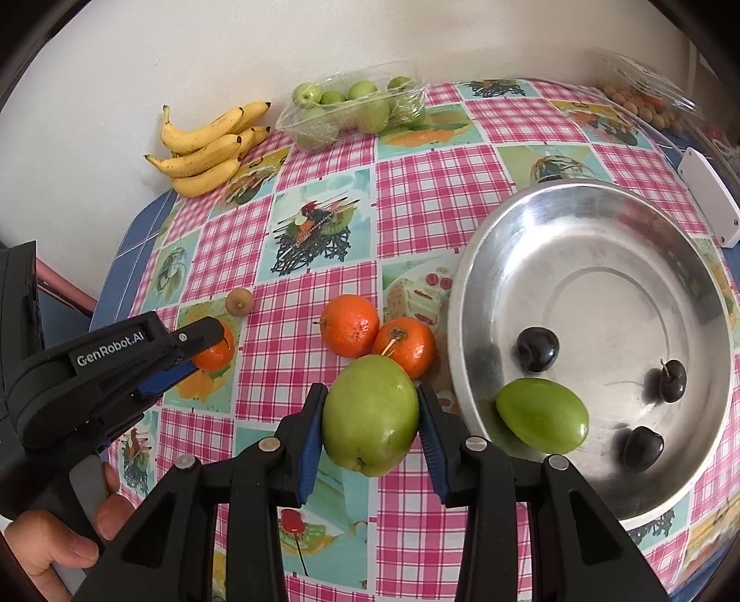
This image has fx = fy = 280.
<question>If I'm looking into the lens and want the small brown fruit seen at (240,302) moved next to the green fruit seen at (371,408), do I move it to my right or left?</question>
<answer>left</answer>
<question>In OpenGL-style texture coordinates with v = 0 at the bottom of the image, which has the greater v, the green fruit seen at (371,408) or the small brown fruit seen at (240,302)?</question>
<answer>the small brown fruit</answer>
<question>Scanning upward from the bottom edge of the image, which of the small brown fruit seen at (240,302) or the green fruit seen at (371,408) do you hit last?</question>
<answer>the small brown fruit</answer>
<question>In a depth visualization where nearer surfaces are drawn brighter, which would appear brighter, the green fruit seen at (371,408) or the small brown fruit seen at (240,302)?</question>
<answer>the green fruit</answer>
